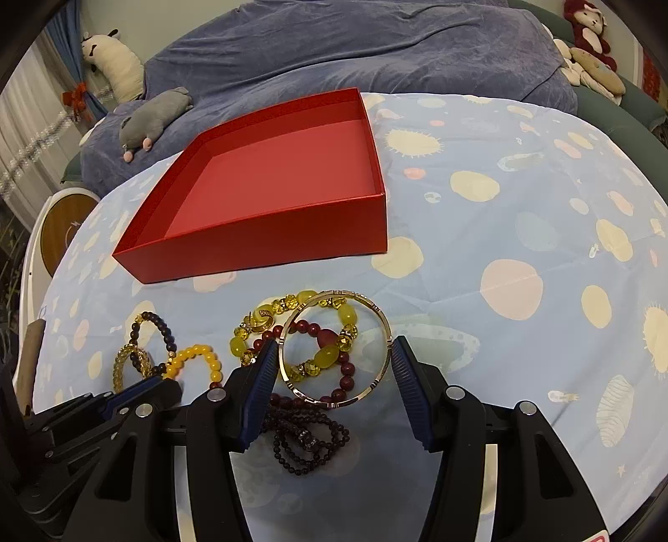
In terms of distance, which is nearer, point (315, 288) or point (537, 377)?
point (537, 377)

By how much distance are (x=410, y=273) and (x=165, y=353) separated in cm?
18.9

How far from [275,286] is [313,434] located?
0.101m

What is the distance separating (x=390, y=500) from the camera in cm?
9.1

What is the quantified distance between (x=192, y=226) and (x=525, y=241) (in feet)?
1.012

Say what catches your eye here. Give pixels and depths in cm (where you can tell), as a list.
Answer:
- red plush toy (589,25)
- grey plush animal (154,114): 72.6 cm
- rumpled grey-blue blanket (355,54)
- pale blue sheet (521,175): 18.9 cm

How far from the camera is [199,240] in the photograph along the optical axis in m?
0.160

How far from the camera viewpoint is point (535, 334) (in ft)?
0.385

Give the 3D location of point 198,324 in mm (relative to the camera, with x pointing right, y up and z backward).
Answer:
(-102, -33, -172)

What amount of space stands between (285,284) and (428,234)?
0.347 feet

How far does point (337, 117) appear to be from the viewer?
0.970 ft

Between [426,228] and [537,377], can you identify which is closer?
[537,377]

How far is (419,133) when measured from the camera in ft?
0.833

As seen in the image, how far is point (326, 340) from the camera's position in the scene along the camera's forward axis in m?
0.144

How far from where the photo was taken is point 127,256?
0.574ft

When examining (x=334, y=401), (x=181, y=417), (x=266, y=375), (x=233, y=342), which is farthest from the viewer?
(x=233, y=342)

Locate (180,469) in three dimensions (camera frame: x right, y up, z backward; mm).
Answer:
(-102, -124, -113)

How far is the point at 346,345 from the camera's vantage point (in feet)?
0.456
